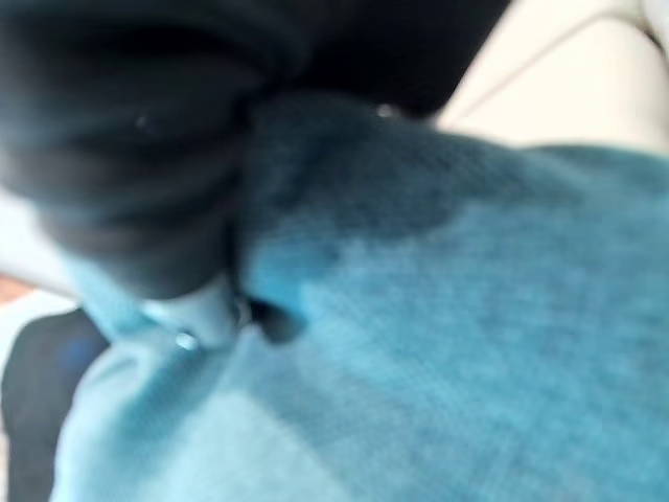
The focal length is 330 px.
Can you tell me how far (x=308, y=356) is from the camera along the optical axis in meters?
0.076

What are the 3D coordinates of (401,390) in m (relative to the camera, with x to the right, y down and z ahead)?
(0.017, 0.026, 0.068)

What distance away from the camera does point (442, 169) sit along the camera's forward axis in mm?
62

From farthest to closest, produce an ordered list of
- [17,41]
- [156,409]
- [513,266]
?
[156,409]
[513,266]
[17,41]

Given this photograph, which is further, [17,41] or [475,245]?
[475,245]

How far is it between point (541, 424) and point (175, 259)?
0.076m

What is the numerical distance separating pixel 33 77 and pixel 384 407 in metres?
0.077

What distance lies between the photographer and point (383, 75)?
64 mm

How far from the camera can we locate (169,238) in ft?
0.203

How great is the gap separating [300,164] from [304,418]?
0.180 feet

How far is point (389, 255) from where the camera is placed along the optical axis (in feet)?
0.212

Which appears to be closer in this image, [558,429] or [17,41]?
[17,41]

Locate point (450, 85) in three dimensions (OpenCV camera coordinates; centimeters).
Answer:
(2.7, -3.7, 6.8)

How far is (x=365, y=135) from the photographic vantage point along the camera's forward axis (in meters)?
0.066

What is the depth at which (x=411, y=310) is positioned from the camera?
6.5 cm

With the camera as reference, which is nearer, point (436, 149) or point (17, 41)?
point (17, 41)

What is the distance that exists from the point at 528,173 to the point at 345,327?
45 millimetres

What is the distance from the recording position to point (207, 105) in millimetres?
50

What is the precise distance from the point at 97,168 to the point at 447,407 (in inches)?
2.93

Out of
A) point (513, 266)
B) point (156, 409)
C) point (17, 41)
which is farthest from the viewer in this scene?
point (156, 409)

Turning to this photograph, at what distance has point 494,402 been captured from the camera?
0.063m

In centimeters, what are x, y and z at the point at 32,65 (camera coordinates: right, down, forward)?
(-3.4, -2.4, 3.9)

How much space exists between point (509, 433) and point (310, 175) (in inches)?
2.49
